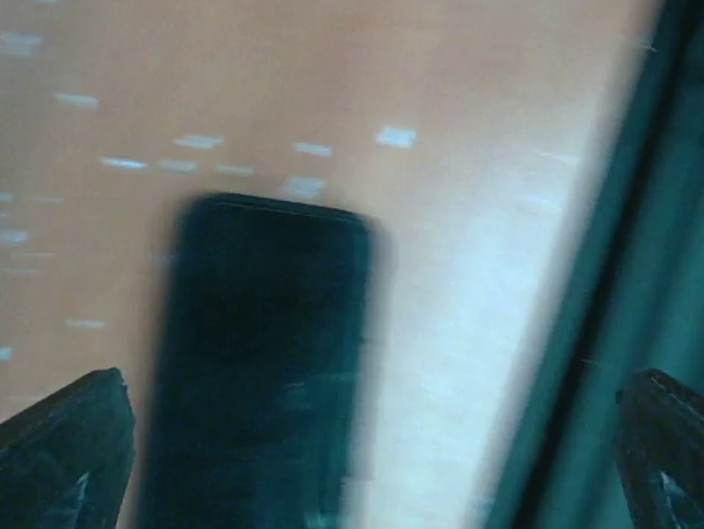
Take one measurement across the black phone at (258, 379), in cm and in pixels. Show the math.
Real span ≈ 7.3 cm
Edges: (156, 368), (355, 391)
Apparent span = sqrt((355 - 156)^2 + (391 - 368)^2) = 200 px
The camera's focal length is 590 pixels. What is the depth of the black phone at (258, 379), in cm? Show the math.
Distance from the camera = focal length * real span / apparent span = 590 * 7.3 / 200 = 21.5 cm
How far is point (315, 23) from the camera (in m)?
0.223
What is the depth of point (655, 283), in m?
0.232
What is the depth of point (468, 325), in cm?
22.4
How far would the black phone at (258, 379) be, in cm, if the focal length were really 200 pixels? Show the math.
Distance from the camera = focal length * real span / apparent span = 200 * 7.3 / 200 = 7.3 cm
